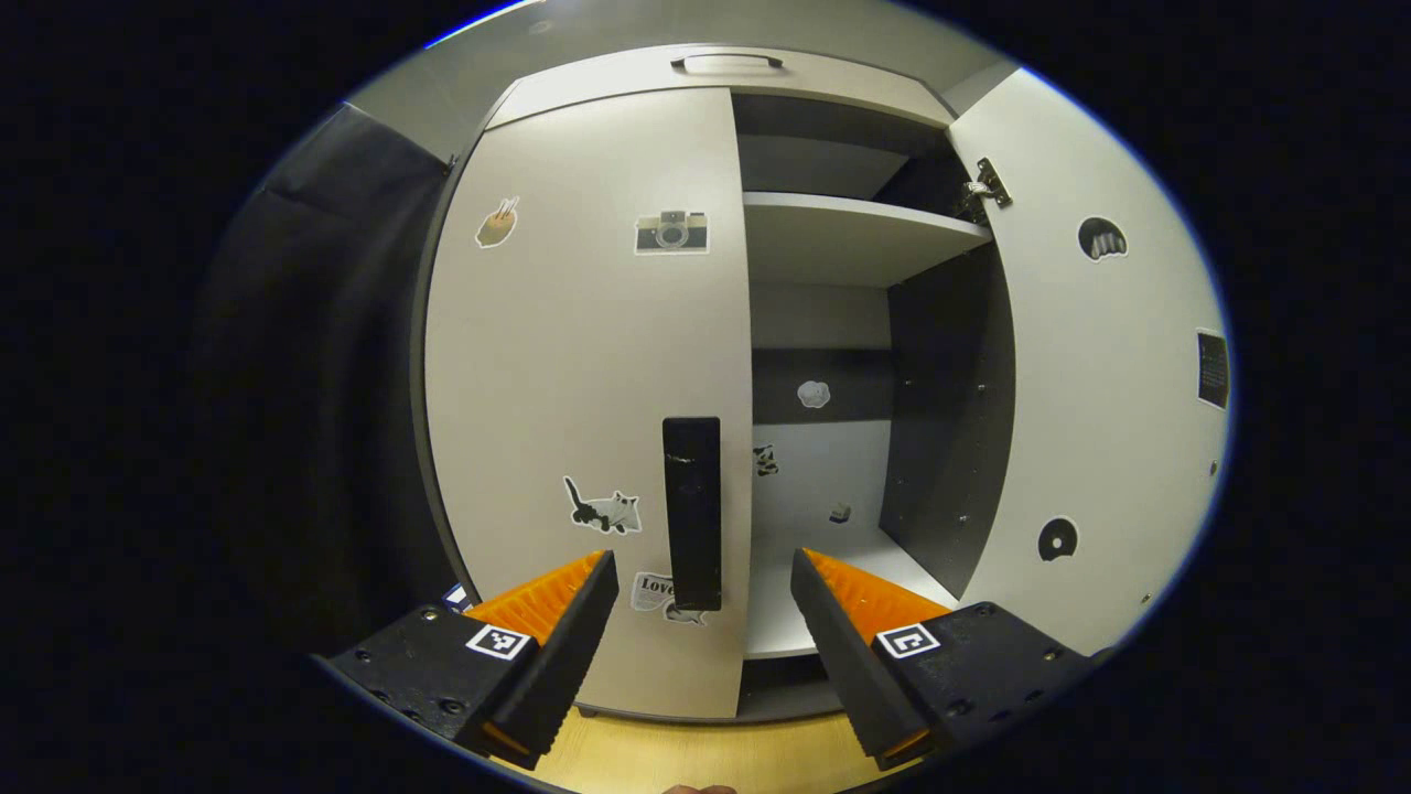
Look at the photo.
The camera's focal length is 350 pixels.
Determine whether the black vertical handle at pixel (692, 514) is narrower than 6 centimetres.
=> Yes.
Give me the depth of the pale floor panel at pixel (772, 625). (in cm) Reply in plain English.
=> In this image, the depth of the pale floor panel at pixel (772, 625) is roughly 31.5 centimetres.
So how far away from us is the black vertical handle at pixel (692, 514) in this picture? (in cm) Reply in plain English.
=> The estimated depth of the black vertical handle at pixel (692, 514) from the camera is 18.2 centimetres.
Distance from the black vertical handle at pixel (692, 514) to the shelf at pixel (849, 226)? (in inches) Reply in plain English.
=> Going straight from the shelf at pixel (849, 226) to the black vertical handle at pixel (692, 514) covers 11.9 inches.
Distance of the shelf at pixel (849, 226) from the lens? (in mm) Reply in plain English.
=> The shelf at pixel (849, 226) is at a depth of 268 millimetres.
